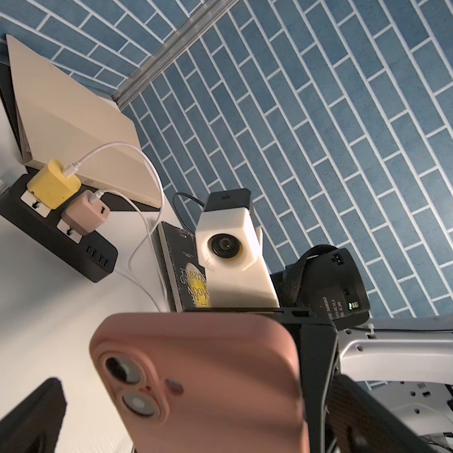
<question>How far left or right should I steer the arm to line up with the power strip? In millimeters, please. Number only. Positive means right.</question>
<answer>-142</answer>
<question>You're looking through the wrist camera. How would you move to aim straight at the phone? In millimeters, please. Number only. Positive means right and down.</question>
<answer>1, -7</answer>
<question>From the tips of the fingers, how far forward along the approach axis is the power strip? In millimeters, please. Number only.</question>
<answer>248</answer>
